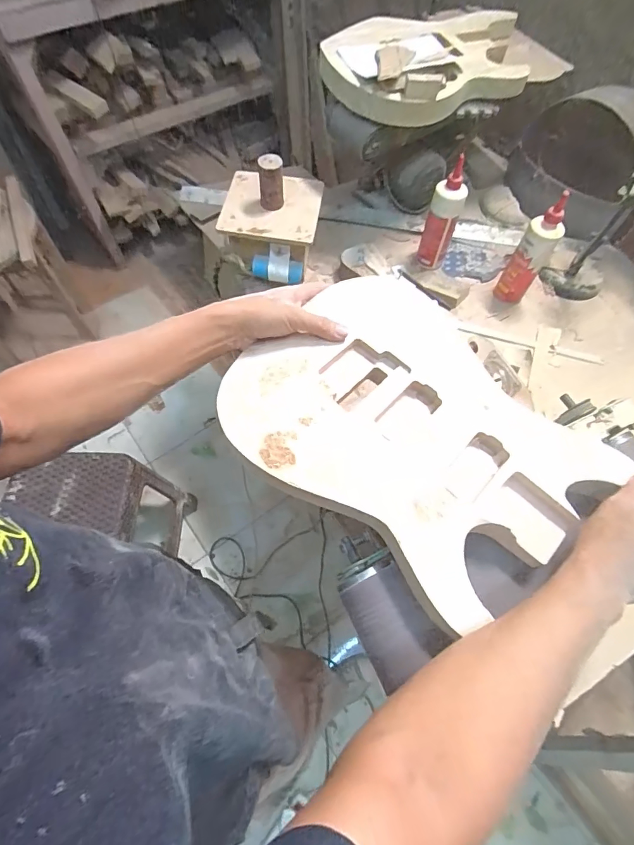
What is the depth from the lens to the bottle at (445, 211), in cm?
92.0
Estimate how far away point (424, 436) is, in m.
0.42
